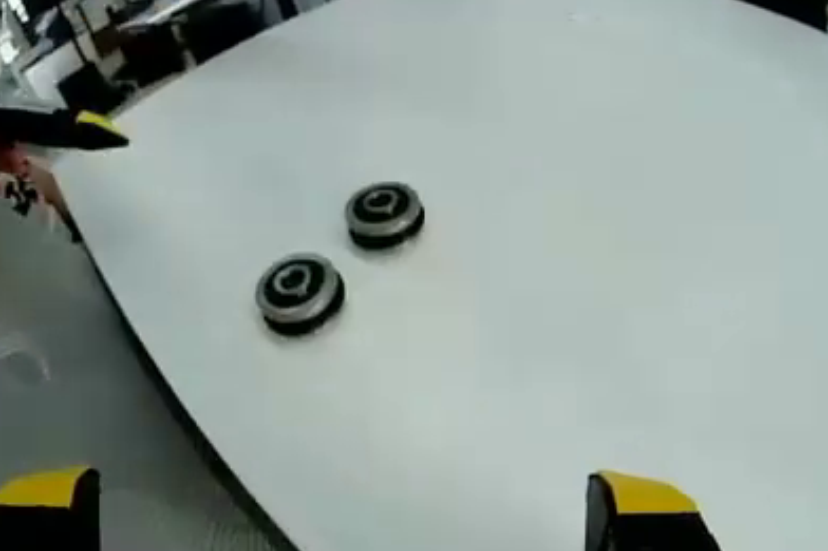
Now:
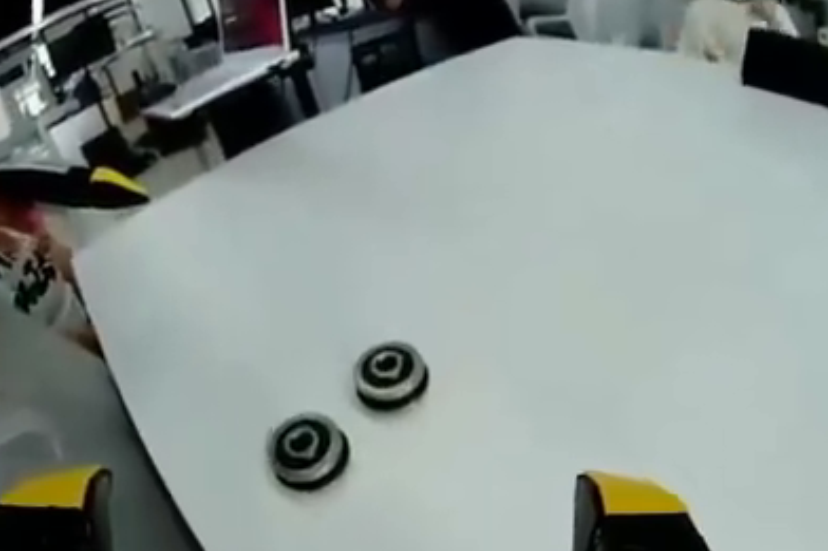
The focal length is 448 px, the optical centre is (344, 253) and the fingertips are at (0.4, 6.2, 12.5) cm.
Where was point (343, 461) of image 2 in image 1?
[337, 299]
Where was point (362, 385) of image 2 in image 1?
[355, 222]
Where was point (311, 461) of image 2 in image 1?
[303, 298]
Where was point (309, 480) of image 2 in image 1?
[300, 320]
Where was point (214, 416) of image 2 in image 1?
[199, 276]
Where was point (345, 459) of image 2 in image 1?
[339, 297]
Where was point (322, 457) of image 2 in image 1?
[314, 294]
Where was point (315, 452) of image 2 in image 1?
[307, 290]
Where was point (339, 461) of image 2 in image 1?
[333, 299]
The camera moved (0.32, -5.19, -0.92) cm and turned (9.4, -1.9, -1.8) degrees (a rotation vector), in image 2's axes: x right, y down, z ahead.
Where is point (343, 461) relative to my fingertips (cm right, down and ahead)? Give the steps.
Same point in image 1: (337, 299)
Lens distortion: too large to triangulate
Depth ≈ 21.5 cm
Right of the camera ≈ -0.1 cm
Down from the camera ≈ 10.8 cm
From the fingertips = (right, down, depth) - fingertips = (-0.1, 10.8, 21.5) - (0.4, 6.2, 12.5) = (-0.5, 4.6, 9.0) cm
Between the fingers? no
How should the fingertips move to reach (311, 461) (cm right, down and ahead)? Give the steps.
Same point in image 1: (303, 298)
Lens distortion: too large to triangulate
Depth ≈ 20.9 cm
Right of the camera ≈ -1.7 cm
Down from the camera ≈ 10.6 cm
From the fingertips = (right, down, depth) - fingertips = (-1.7, 10.6, 20.9) - (0.4, 6.2, 12.5) = (-2.1, 4.4, 8.4) cm
Between the fingers? no
